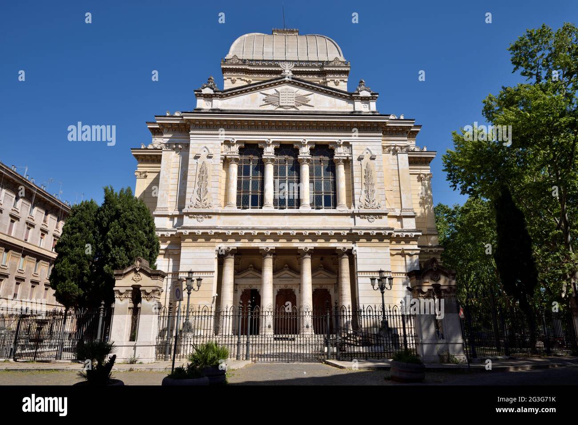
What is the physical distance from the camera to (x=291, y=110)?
101 ft

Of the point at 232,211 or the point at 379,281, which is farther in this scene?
the point at 232,211

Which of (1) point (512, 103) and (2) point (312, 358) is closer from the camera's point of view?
(2) point (312, 358)

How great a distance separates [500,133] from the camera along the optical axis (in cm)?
2420

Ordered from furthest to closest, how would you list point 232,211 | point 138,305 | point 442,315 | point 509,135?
point 232,211, point 509,135, point 138,305, point 442,315

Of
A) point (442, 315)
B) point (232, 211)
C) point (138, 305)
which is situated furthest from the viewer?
point (232, 211)

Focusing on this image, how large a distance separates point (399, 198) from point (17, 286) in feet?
121

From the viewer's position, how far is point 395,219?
97.8ft

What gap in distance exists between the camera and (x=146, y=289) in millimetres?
16750

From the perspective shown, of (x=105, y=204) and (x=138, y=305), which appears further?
(x=105, y=204)

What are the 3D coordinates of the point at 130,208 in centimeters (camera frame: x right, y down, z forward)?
(-1058, -25, 2427)

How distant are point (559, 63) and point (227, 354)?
26708 mm

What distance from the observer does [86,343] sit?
10.5 m

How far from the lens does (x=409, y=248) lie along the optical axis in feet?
93.9

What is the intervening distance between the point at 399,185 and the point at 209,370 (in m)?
24.7

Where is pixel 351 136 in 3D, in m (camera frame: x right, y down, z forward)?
(5.26, -6.43, 30.56)

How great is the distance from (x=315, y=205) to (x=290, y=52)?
21.4m

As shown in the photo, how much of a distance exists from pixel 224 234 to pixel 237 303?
5714 millimetres

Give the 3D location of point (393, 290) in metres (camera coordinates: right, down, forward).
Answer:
(7.76, 5.81, 27.00)

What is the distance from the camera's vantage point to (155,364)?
1577 cm

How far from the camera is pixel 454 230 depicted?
44875 mm

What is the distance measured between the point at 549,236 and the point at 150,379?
83.8ft

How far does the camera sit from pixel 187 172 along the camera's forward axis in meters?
29.9
